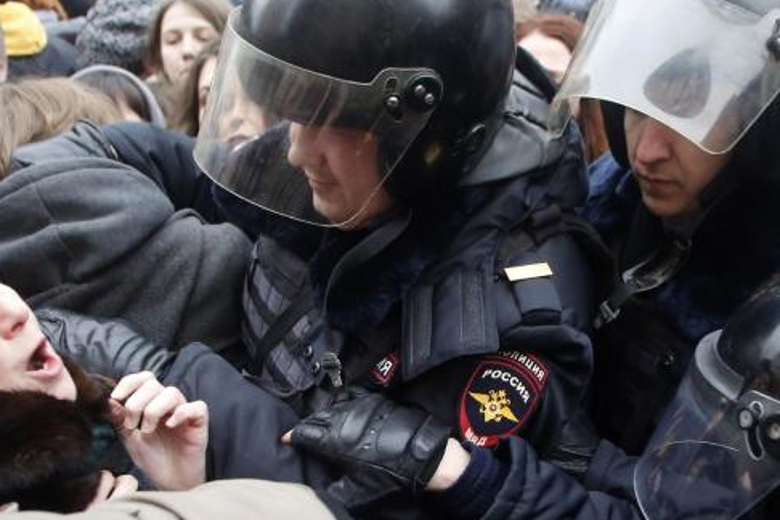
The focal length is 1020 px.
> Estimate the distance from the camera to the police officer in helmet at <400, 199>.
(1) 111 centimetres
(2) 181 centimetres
(1) 111 centimetres
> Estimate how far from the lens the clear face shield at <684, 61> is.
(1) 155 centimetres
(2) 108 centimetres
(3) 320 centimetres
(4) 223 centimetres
(2) 108 centimetres
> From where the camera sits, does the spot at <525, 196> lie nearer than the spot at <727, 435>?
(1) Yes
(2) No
(2) No
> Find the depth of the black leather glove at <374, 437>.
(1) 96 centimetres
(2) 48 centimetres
(1) 96 centimetres
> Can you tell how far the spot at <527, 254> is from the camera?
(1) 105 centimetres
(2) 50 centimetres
(1) 105 centimetres
